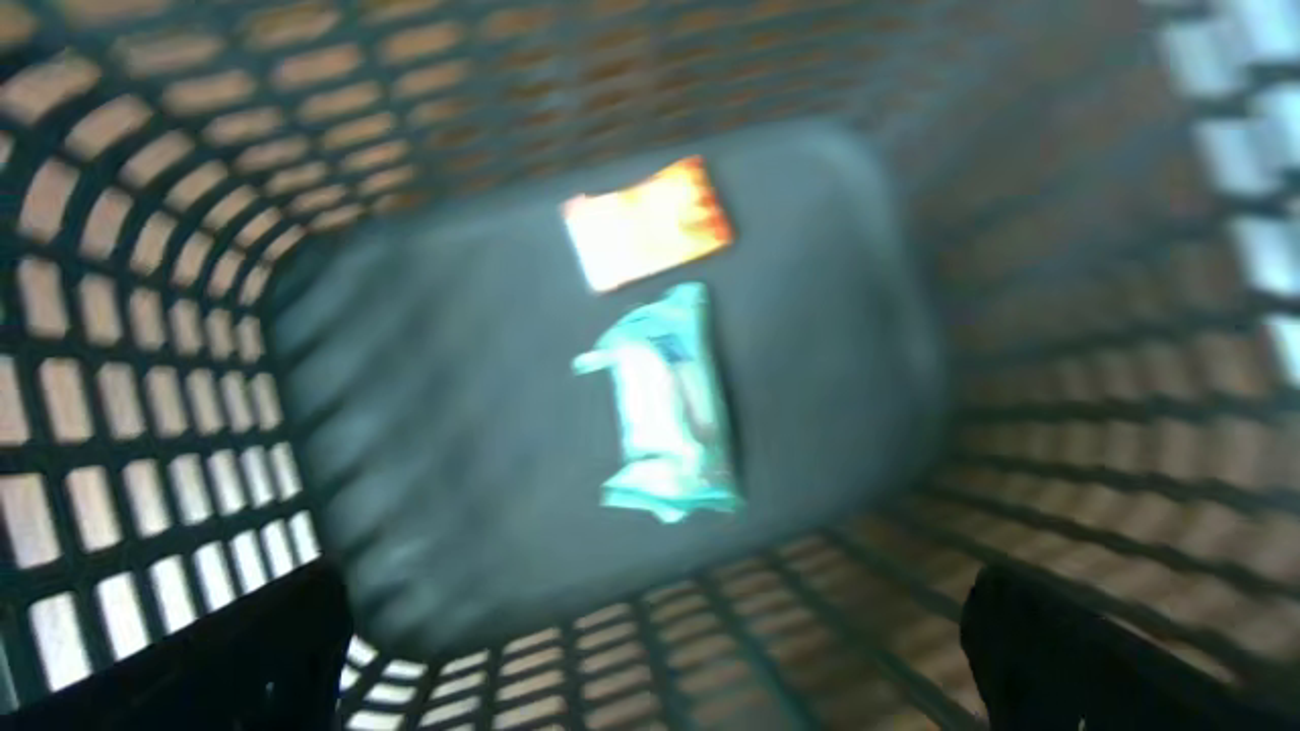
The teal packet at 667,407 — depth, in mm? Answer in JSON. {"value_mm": 369}
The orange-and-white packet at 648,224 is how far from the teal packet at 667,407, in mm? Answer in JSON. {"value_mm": 104}
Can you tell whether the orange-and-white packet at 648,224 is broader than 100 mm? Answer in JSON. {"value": false}
